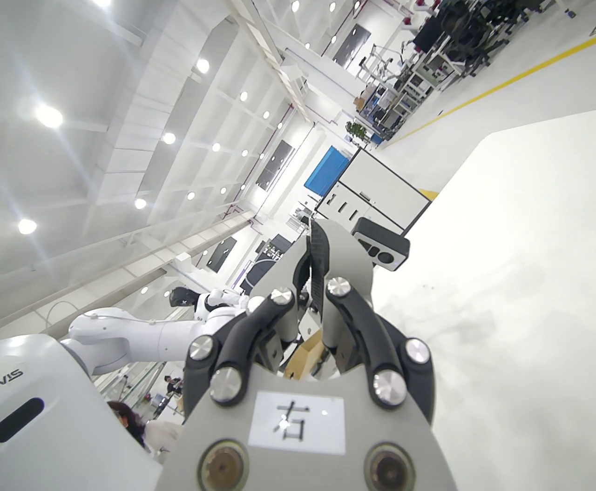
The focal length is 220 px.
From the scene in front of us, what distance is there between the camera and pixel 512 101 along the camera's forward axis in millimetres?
1823

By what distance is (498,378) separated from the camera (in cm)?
19.9

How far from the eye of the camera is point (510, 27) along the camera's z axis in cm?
267.4

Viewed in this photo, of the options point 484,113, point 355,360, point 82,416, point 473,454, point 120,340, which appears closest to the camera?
point 355,360

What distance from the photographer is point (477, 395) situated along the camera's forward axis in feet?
0.677

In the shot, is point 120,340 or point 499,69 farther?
point 499,69

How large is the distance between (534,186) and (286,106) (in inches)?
267.03

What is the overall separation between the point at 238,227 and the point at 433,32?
5.813 meters

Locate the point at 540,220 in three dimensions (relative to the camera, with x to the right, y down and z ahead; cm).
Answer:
(30.1, -1.2, 25.4)

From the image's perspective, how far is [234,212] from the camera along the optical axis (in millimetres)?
6476

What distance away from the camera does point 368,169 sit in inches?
81.98

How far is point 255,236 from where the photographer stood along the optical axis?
621.7 cm

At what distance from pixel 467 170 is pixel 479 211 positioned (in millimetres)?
161

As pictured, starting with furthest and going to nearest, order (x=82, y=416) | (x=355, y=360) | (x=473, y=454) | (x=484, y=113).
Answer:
(x=484, y=113)
(x=82, y=416)
(x=473, y=454)
(x=355, y=360)

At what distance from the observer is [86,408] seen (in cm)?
32.1

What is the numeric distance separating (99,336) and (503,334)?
0.719 m

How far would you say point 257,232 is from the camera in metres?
6.249

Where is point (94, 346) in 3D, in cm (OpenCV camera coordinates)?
(-45.9, 26.1, 45.7)

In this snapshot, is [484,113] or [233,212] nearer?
[484,113]

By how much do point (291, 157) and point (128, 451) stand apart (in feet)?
20.461

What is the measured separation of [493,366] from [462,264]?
0.535ft

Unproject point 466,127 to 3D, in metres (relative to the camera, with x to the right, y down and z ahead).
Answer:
(1.923, -1.186, 2.430)

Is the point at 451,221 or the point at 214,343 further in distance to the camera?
the point at 451,221
